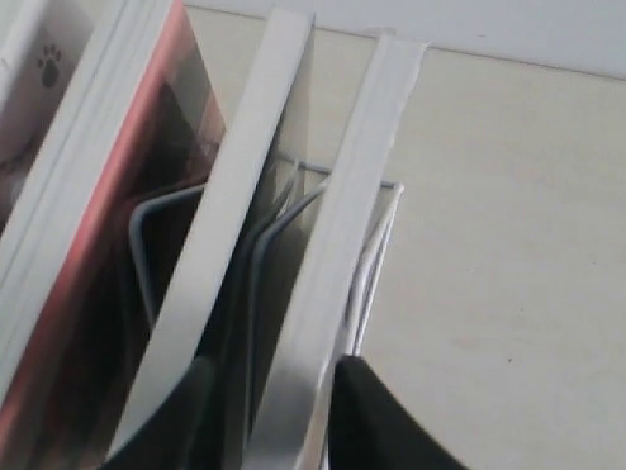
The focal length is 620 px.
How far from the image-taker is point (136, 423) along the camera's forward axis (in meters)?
0.126

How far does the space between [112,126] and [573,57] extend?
0.300 m

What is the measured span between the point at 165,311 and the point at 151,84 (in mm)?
61

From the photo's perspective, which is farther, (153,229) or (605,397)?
(605,397)

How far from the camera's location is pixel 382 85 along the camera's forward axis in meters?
0.149

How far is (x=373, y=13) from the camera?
36.8 cm

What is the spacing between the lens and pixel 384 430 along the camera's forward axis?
0.296 ft

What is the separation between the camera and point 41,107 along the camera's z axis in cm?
17.6

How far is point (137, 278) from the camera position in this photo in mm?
187

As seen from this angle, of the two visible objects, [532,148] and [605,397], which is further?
[532,148]

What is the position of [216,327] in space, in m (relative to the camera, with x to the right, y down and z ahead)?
(-0.022, 0.021, 0.139)

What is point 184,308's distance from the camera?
132 mm

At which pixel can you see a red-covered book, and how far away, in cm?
(119, 210), 16.2 cm

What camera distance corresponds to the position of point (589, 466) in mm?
317

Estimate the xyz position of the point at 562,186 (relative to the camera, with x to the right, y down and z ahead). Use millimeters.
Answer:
(138, -27, 357)

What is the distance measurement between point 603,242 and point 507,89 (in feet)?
0.338

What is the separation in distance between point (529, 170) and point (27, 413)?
0.298m

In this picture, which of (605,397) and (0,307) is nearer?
(0,307)
